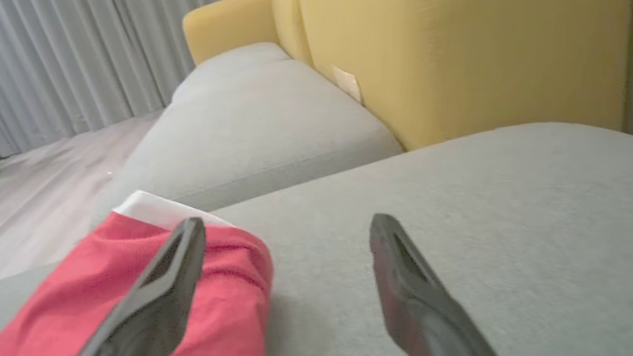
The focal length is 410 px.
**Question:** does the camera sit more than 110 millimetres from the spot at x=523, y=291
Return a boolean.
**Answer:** true

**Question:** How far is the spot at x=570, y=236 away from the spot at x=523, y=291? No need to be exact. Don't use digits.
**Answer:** sixty-six millimetres

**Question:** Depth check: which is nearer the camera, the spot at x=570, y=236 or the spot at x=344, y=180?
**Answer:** the spot at x=570, y=236

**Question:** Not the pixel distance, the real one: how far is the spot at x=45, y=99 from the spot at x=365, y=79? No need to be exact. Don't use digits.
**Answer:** three thousand six hundred thirty-one millimetres

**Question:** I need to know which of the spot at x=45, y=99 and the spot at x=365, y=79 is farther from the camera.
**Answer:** the spot at x=45, y=99

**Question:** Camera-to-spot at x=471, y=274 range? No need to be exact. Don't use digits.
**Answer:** two hundred sixty-seven millimetres

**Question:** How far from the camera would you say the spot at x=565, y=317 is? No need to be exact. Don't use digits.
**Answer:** two hundred twenty-six millimetres

